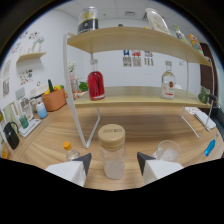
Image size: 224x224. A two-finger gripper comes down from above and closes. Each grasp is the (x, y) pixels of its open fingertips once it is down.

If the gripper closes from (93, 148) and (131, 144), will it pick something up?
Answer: Yes

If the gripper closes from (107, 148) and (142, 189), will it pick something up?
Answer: No

